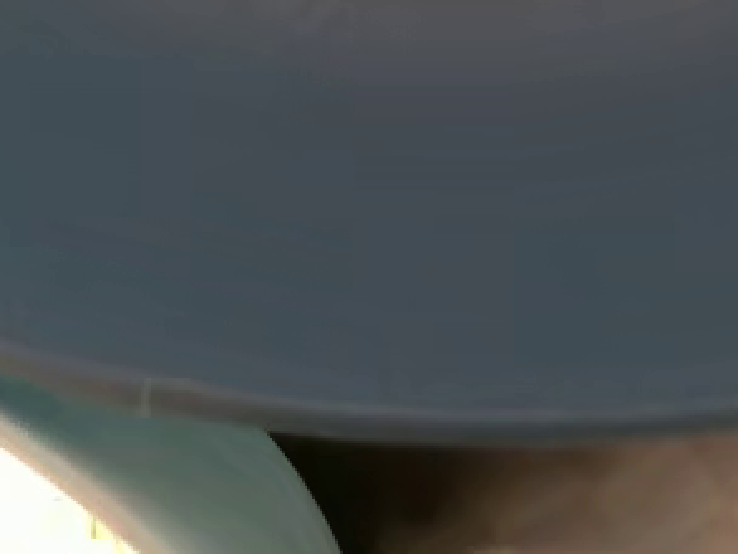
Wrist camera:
farther one between the surface at (243, 522) and the surface at (51, 522)	The surface at (51, 522)
the surface at (497, 547) z-depth	4.0 in
lens-to-surface at (404, 462) distance	3.9 in
the surface at (658, 482) distance from lens	3.8 in
